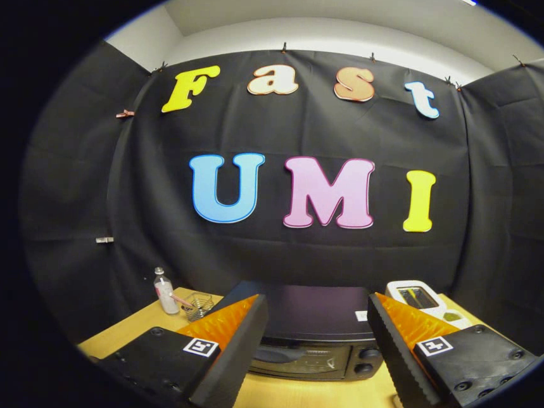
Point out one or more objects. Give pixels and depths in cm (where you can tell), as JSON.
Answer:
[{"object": "wooden counter", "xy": [312, 400]}, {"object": "small bottle", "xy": [164, 291], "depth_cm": 51.6}, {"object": "toaster oven", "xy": [315, 337], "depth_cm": 24.4}]

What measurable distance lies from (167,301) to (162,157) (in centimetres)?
69.2

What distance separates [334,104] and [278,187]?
48.3cm

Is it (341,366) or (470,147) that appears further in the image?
(470,147)

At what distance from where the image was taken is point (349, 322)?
27.4 centimetres

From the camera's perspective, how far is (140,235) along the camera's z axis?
82.5 cm

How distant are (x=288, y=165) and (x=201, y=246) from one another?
516mm

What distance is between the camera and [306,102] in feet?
2.60

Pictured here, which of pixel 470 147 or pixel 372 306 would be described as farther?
pixel 470 147

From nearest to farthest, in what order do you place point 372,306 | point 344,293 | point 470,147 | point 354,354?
point 372,306
point 354,354
point 344,293
point 470,147

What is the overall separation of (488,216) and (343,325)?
0.99 meters

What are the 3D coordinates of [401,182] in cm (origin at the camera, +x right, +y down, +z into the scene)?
(53.2, -10.9, 73.7)

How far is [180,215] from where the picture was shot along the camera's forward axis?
2.730 ft

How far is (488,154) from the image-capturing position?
57.6 centimetres

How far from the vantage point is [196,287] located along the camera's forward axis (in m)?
0.81

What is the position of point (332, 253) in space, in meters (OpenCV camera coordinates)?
(0.230, 0.224, 0.764)

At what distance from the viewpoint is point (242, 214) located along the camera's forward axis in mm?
811

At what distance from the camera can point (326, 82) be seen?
0.78m
